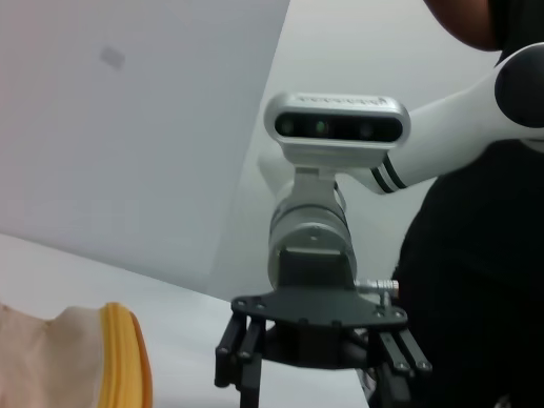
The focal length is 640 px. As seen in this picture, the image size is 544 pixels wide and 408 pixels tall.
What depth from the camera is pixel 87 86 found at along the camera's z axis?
847mm

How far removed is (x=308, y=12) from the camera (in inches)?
66.00

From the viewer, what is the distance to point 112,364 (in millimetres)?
249

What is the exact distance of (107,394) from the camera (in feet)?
0.75

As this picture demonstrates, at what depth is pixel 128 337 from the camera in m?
0.28

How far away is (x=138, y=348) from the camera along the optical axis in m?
0.27

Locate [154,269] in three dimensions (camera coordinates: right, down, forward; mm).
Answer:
(-163, 91, 880)

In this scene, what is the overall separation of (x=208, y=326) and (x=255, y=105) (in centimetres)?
30.5

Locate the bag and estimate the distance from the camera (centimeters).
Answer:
(8, 386), 24.4 centimeters

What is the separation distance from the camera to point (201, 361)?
607 mm

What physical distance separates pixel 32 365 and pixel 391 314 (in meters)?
0.20

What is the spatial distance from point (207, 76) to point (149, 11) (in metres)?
0.11

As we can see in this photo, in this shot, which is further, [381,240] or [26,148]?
[381,240]

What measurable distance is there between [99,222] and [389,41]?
1.08 m

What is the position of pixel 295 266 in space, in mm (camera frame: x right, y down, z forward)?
(15, 41, 415)

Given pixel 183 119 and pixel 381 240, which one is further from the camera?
pixel 381 240

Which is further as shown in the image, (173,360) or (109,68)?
(109,68)

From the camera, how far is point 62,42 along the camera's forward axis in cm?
83.9
